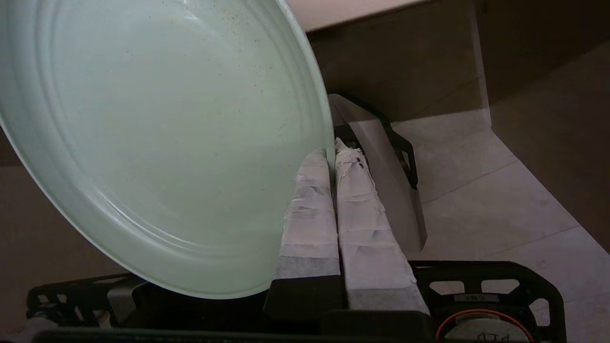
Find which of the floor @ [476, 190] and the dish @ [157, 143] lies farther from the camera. the floor
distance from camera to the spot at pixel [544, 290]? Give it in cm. ~31.4 cm
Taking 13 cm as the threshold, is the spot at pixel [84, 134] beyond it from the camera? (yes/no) yes
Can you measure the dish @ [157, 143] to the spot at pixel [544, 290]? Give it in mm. ~386 mm
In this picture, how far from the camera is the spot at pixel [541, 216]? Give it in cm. ~114.0 cm
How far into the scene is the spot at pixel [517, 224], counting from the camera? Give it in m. ~1.175 m
